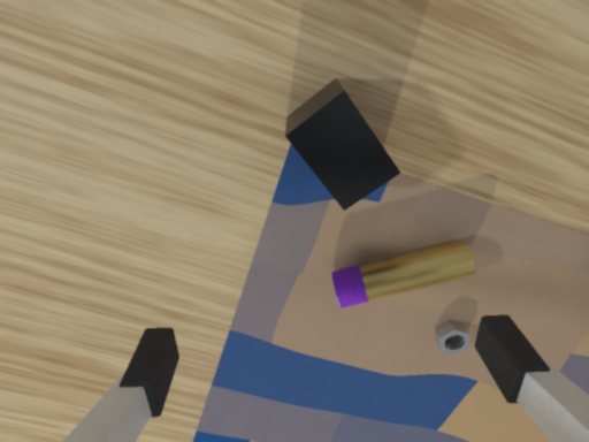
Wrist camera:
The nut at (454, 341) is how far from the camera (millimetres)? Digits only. 218
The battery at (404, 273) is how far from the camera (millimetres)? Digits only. 180
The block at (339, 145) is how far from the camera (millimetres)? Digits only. 137
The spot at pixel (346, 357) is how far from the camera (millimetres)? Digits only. 227
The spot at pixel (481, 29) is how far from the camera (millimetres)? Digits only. 149
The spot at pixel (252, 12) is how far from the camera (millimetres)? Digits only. 147
